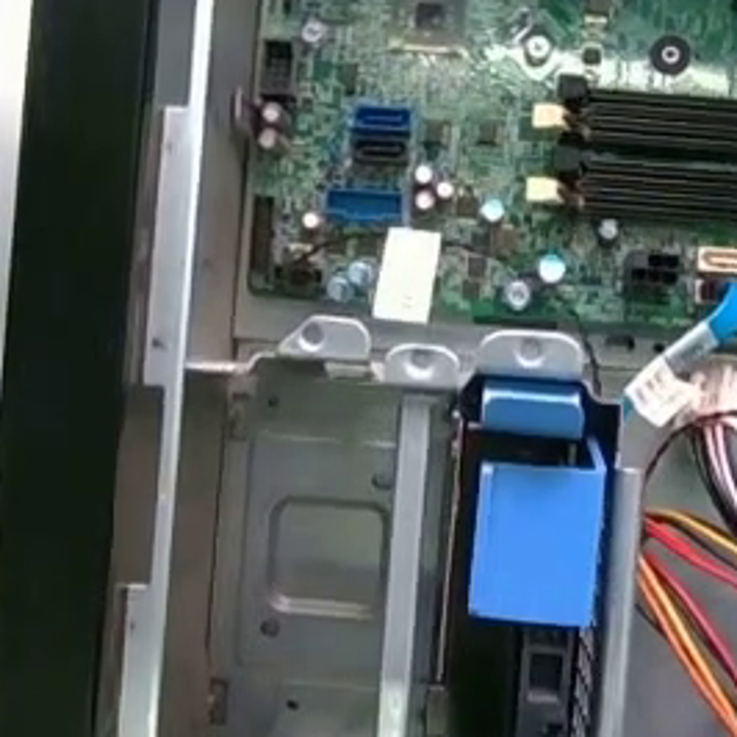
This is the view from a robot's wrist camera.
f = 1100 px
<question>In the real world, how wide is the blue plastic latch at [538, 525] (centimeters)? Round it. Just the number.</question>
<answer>2</answer>
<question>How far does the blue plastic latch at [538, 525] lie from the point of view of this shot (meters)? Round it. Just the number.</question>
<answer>0.18</answer>
